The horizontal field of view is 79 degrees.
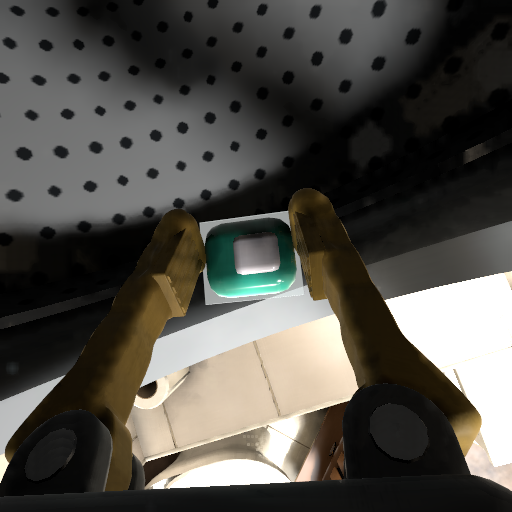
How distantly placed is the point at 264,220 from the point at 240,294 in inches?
1.32

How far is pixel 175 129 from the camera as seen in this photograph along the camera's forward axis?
10.45 inches

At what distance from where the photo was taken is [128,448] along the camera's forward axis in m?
0.072

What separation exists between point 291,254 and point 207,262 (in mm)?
36

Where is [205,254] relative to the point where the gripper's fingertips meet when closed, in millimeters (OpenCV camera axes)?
(-18, 11, 2)

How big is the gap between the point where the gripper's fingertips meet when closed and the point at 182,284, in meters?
0.038

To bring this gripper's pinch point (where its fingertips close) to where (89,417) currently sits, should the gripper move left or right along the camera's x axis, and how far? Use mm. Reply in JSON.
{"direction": "left", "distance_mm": 30}

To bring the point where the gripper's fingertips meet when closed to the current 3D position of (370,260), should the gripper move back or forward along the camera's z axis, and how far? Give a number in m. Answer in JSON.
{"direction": "forward", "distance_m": 0.043}

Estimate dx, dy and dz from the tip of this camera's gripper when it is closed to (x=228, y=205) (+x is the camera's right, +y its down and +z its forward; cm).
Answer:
(-1.9, -3.1, 12.4)

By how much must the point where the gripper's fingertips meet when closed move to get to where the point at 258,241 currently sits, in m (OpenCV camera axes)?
(0.006, 0.005, -0.009)

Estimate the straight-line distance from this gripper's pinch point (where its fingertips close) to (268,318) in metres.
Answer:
0.081

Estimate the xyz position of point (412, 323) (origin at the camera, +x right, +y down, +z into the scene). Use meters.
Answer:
(0.270, 0.116, 0.531)

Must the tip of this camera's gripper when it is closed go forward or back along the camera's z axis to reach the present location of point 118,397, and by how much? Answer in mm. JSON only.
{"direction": "back", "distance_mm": 56}

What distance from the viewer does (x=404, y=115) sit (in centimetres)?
20.9

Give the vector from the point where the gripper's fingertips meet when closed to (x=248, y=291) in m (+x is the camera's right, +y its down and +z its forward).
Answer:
(0.001, 0.026, -0.005)

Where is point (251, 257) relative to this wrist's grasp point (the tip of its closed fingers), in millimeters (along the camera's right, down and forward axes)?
(3, 12, -10)

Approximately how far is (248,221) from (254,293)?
0.031 metres

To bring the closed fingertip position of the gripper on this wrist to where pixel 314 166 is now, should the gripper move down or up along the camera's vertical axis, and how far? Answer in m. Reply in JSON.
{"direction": "up", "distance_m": 0.060}

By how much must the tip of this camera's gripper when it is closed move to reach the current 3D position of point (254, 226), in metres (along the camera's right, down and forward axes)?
(0.004, -0.001, -0.005)

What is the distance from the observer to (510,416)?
752 mm
